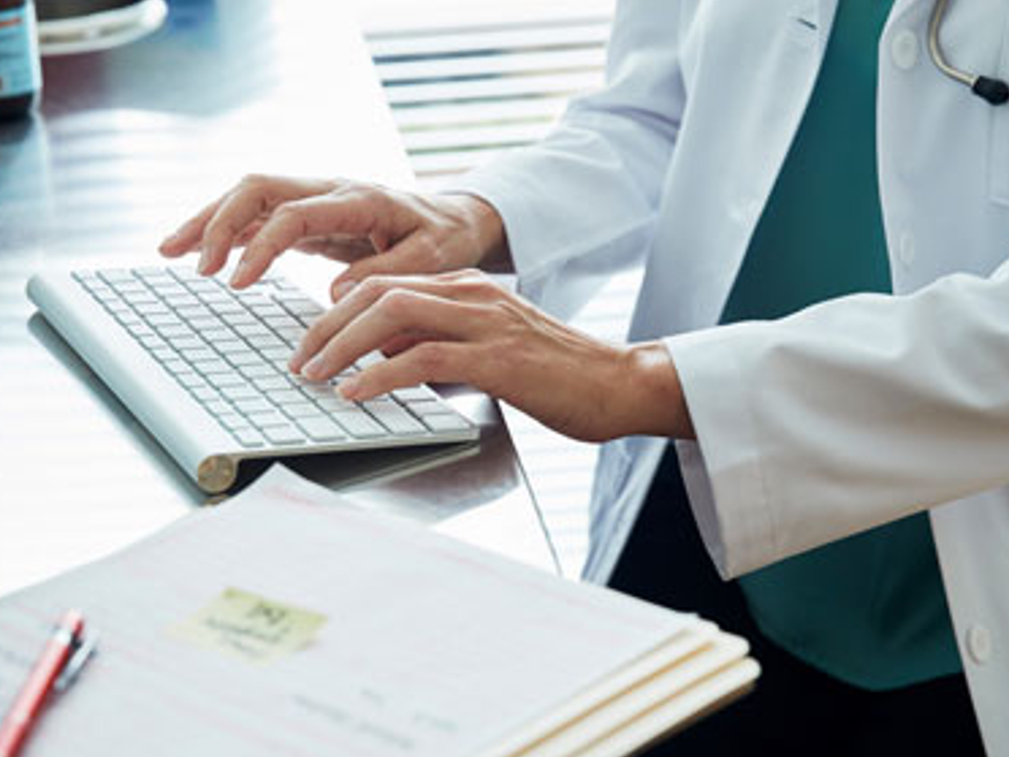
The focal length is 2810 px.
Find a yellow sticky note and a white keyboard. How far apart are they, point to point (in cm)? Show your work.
Yellow sticky note: at (250, 628), depth: about 123.8 cm
White keyboard: at (223, 367), depth: about 150.3 cm
Offset across the image: about 12.6 cm
Depth offset = 150.3 - 123.8 = 26.5 cm
Distance = sqrt(offset across the image^2 + depth offset^2) = sqrt(12.6^2 + 26.5^2) = 29.3 cm
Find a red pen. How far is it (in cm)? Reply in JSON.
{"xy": [33, 704], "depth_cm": 117.9}
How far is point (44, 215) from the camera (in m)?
1.850
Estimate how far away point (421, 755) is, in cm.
115.2
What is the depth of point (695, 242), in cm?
176.1
